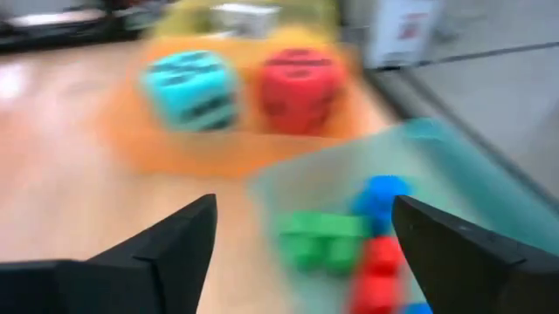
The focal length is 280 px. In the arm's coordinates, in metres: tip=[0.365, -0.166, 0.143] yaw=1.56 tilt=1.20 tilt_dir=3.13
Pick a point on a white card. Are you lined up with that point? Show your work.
White card: at (244, 16)
Spot straight below the gripper: below the picture
Gap right in the picture ~ -0.069 m
Gap up in the picture ~ 0.410 m
Picture right, in the arm's axes = (cos(yaw), sin(yaw)) = (cos(1.56), sin(1.56)) = (0.011, 1.000)
Picture up, in the arm's axes = (-sin(yaw), cos(yaw)) = (-1.000, 0.011)
Move = gap right * picture right + gap up * picture up = -0.069 * (0.011, 1.000) + 0.410 * (-1.000, 0.011) = (-0.411, -0.064) m
Goal = tip + move = (0.365, -0.166) + (-0.411, -0.064) = (-0.046, -0.230) m
Length of the move = sqrt((-0.411)**2 + (-0.064)**2) = 0.416 m
Lined up (within 0.02 m)? 0.416 >= 0.02, so no
